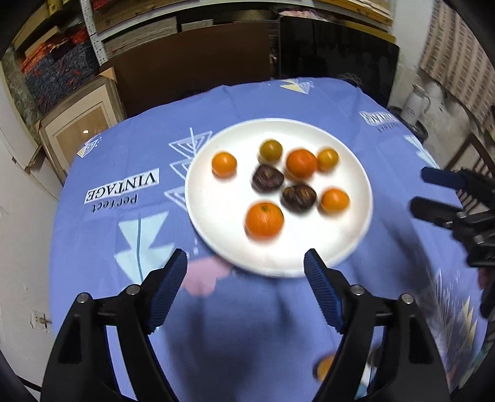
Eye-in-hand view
Q: Please work out how wide the big orange is. Tell me briefly.
A: I'd put it at 4.4 centimeters.
Q: Range to the plate? Tell me briefly.
A: Maybe 19.3 centimeters.
Q: What's farther from the viewpoint: the cloth or the big orange? Tell me briefly.
A: The cloth, by depth.
